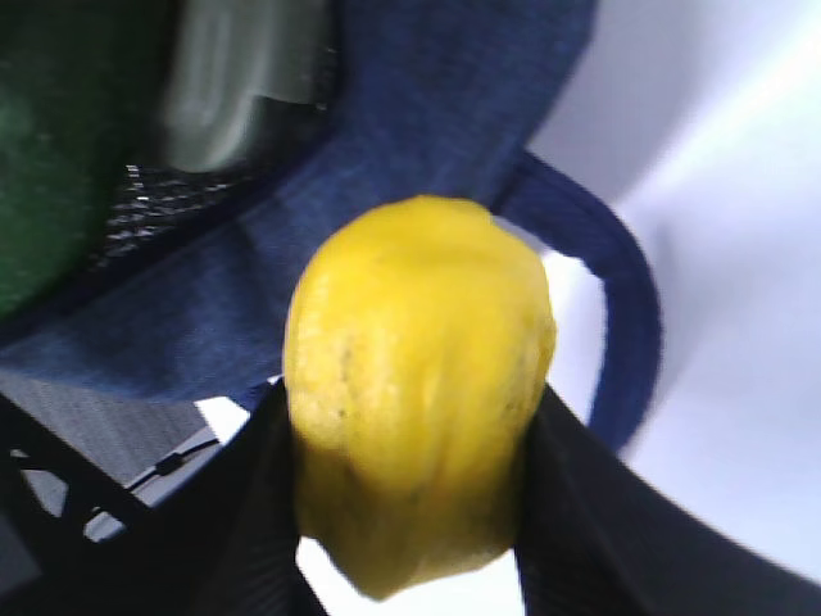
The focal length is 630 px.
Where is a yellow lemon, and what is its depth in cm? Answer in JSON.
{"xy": [417, 385], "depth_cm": 9.3}
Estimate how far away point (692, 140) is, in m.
0.160
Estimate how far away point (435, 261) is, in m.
0.100
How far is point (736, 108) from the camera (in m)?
0.155
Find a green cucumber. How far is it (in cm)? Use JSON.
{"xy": [45, 167], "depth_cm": 13.5}
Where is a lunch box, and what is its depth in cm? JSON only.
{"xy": [231, 77], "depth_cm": 15.2}
